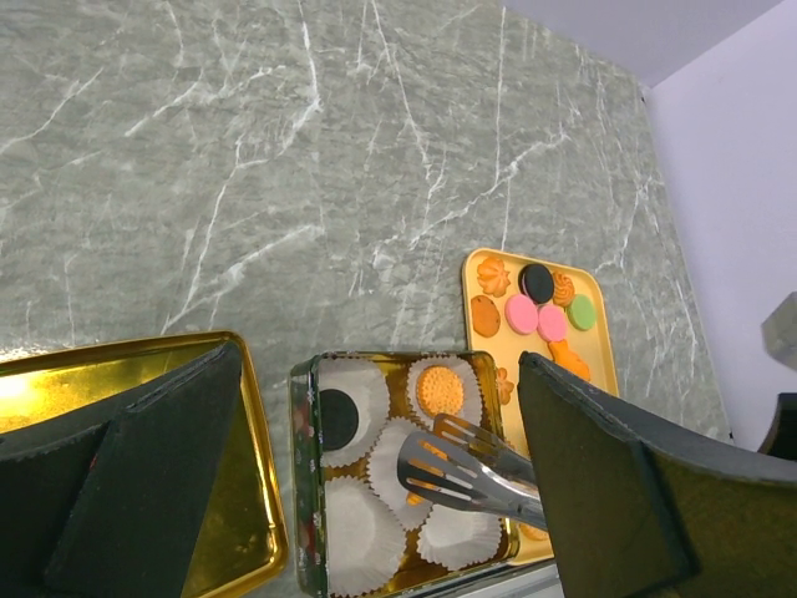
If we cropped this photo down to only its right half, would the part of the yellow tray at pixel (242,542) still be in it? Answer in JSON.
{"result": "no"}
To tow the yellow tray at pixel (242,542) toward the nearer side edge of the picture, do you pull it right? Answer in JSON.
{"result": "no"}
